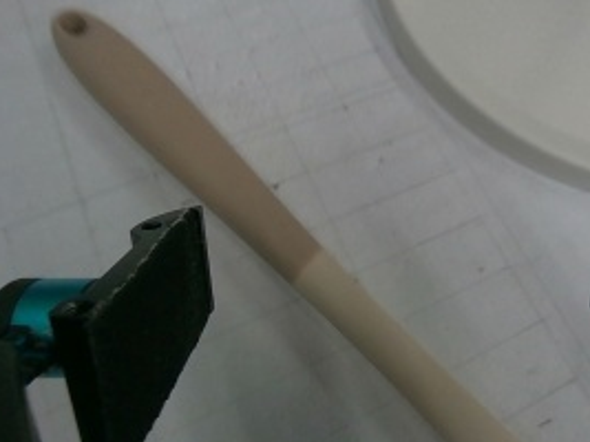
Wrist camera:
farther item, the surface at (3, 328) vs the surface at (336, 78):
The surface at (336, 78).
the surface at (34, 270) or the surface at (235, 80) in front:
The surface at (34, 270).
the surface at (485, 261) distance to camera:
15 centimeters.
the surface at (538, 213) observed depth:
16 centimeters.
the surface at (45, 131) distance to camera:
17 centimeters.
the surface at (235, 80) to the surface at (34, 270) straight line:
9 centimeters.
the surface at (3, 328)–the surface at (336, 78) distance:
14 centimeters.
